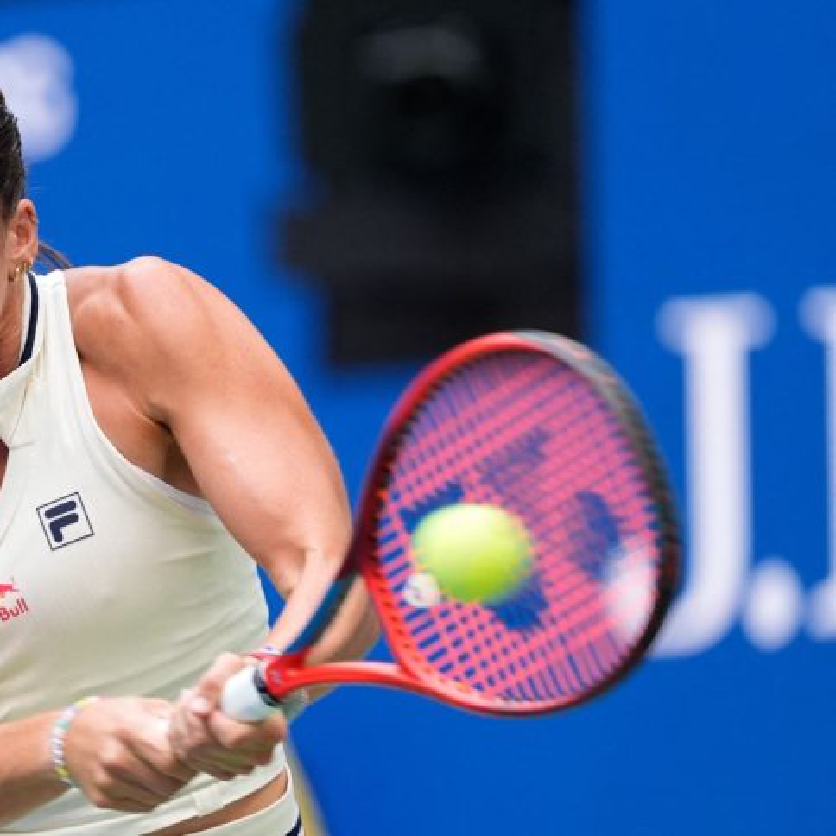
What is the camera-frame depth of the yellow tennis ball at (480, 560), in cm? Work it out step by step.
Opposite edges: (411, 553), (534, 553)
True size across the line of sight ≈ 12.7 cm
Size in pixels = 534 - 411 = 123 px
Focal length ≈ 4820 px
Distance = focal length × true size / size in pixels = 4820 × 12.7 / 123 = 497.7 cm
